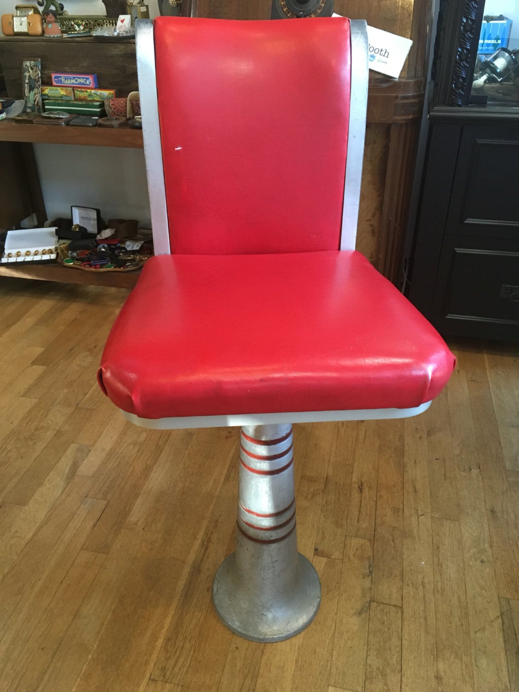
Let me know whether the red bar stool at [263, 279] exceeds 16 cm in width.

yes

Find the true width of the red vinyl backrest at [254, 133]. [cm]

29.1 cm

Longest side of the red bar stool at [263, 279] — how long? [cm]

94.3 cm

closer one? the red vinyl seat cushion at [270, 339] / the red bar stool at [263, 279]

the red vinyl seat cushion

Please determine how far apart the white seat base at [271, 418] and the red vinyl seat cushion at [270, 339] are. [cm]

10.2 cm

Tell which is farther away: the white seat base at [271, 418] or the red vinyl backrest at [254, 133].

the red vinyl backrest

